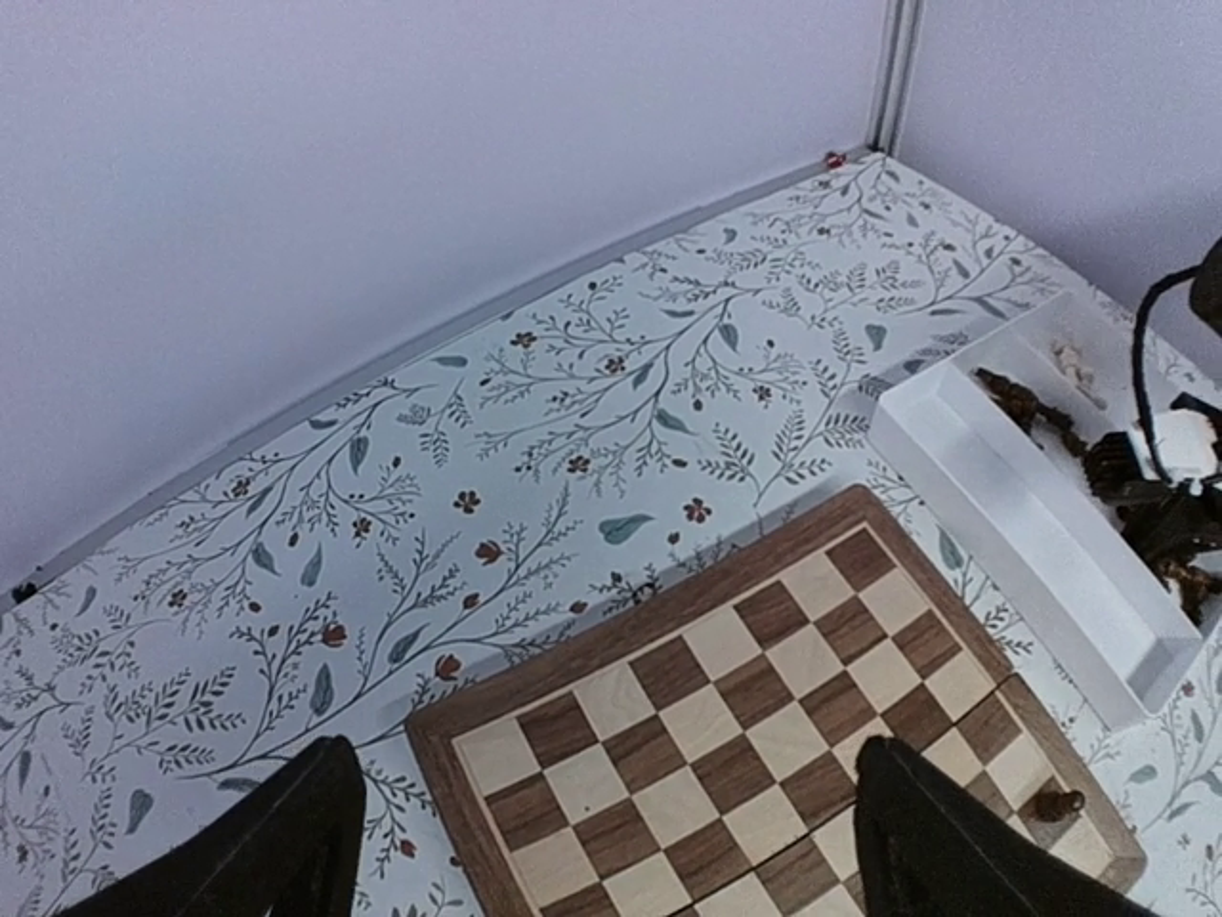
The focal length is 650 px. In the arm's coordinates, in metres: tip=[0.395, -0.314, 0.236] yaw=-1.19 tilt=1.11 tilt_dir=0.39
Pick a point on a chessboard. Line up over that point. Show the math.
Chessboard: pixel (655, 768)
Spot straight below the gripper: (626, 847)
Offset right in the image ≈ 0.014 m
Offset up in the image ≈ 0.037 m
Image right, in the arm's axes = (cos(yaw), sin(yaw)) = (cos(-1.19), sin(-1.19)) = (0.372, -0.928)
Image up, in the arm's axes = (-sin(yaw), cos(yaw)) = (0.928, 0.372)
Move = offset right × image right + offset up × image up = 0.014 × (0.372, -0.928) + 0.037 × (0.928, 0.372) = (0.040, 0.001) m
Goal = tip + move = (0.395, -0.314) + (0.040, 0.001) = (0.435, -0.313) m
Length of the move = √(0.040² + 0.001²) = 0.040 m
Lined up before the move (within 0.02 m)? 0.040 ≥ 0.02, so no
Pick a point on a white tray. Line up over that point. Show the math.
White tray: pixel (1012, 497)
Spot straight below the gripper: (626, 847)
Offset right in the image ≈ 0.262 m
Offset up in the image ≈ 0.188 m
Image right, in the arm's axes = (cos(yaw), sin(yaw)) = (cos(-1.19), sin(-1.19)) = (0.372, -0.928)
Image up, in the arm's axes = (-sin(yaw), cos(yaw)) = (0.928, 0.372)
Move = offset right × image right + offset up × image up = 0.262 × (0.372, -0.928) + 0.188 × (0.928, 0.372) = (0.272, -0.173) m
Goal = tip + move = (0.395, -0.314) + (0.272, -0.173) = (0.667, -0.487) m
Length of the move = √(0.272² + (-0.173)²) = 0.322 m
Lined up before the move (within 0.02 m)? 0.322 ≥ 0.02, so no
